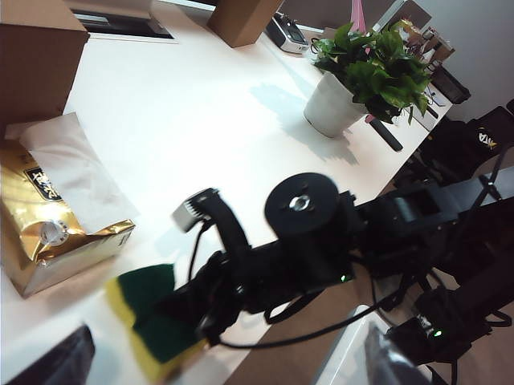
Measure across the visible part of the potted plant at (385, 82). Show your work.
Real size ≈ 23.4 cm
Edges: (322, 78), (424, 86)
Size in the image = √((424 - 322)² + (86 - 78)²) = 102 px
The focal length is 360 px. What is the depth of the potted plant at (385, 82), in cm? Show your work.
Depth = focal length · real size / size in the image = 360 · 23.4 / 102 = 82.6 cm
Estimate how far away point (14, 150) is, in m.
0.334
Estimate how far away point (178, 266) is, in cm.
43.4
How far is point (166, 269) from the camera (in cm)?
40.1
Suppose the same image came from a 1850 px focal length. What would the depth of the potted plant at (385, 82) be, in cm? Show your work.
Depth = focal length · real size / size in the image = 1850 · 23.4 / 102 = 424.4 cm
